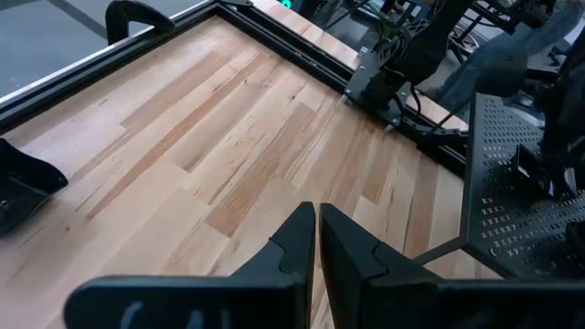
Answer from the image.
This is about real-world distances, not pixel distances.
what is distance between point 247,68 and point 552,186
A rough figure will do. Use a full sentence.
The vector from point 247,68 to point 552,186 has a length of 19 inches.
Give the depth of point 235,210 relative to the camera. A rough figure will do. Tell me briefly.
In camera coordinates, point 235,210 has a depth of 15 inches.
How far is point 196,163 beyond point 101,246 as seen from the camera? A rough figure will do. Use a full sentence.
In this image, point 196,163 is behind point 101,246 by roughly 4 inches.
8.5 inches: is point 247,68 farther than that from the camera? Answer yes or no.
Yes.
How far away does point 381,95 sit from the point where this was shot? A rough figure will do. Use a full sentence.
Relative to the camera, point 381,95 sits at a depth of 22 inches.
